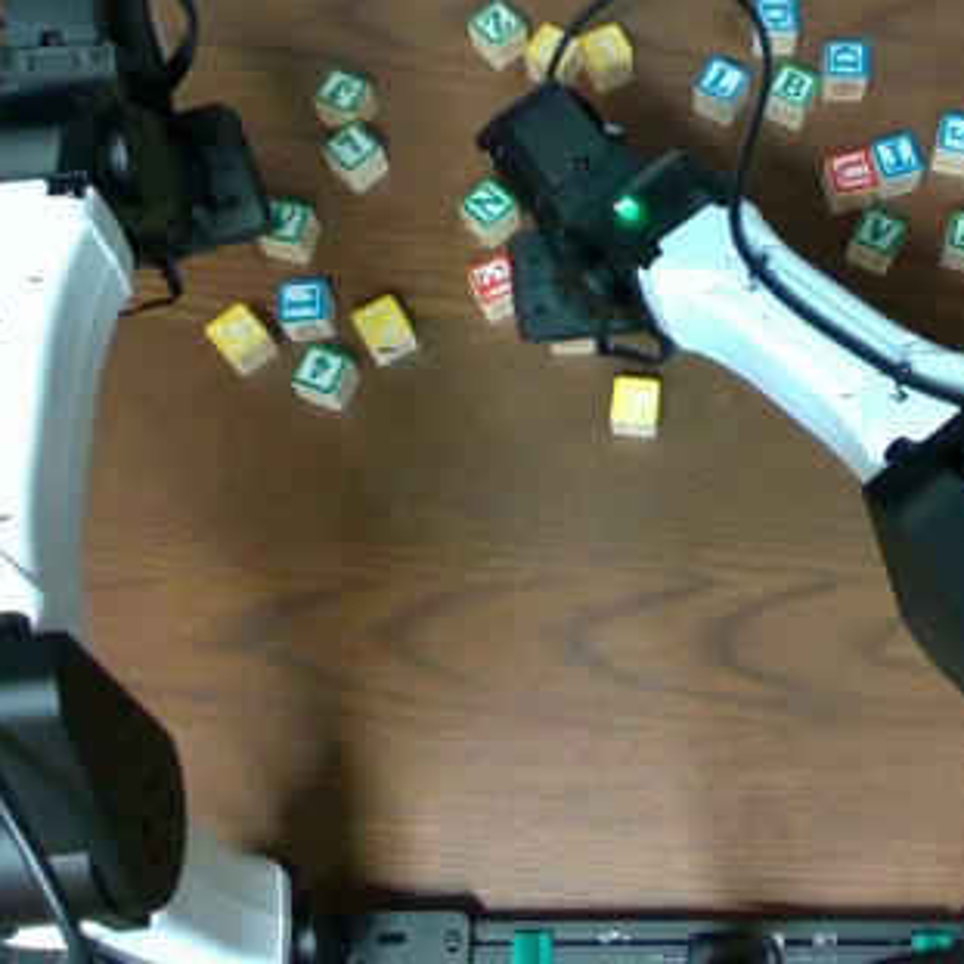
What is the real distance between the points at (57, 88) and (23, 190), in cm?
5.2
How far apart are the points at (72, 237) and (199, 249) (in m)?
0.216
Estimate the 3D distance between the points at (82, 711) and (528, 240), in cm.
47.4
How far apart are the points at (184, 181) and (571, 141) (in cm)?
19.2
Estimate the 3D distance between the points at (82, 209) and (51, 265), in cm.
2.6
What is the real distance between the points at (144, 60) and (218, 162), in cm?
10.0
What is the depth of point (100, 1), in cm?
59.2
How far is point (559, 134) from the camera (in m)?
0.728
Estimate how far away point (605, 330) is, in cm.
85.5
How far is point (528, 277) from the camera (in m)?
0.845
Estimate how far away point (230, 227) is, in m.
0.711
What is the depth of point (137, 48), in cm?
61.0
